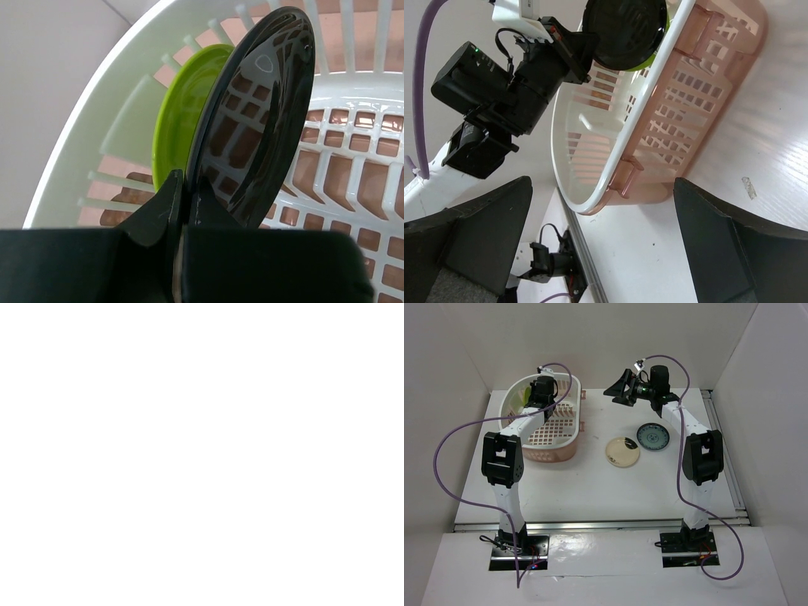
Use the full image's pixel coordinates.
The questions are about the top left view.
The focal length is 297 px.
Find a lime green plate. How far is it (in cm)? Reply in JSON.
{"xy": [181, 114], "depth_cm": 19.5}
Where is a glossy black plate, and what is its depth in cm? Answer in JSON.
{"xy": [263, 114], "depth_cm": 16.8}
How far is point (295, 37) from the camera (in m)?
0.16
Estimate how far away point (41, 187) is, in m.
0.21
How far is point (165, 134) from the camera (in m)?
0.18
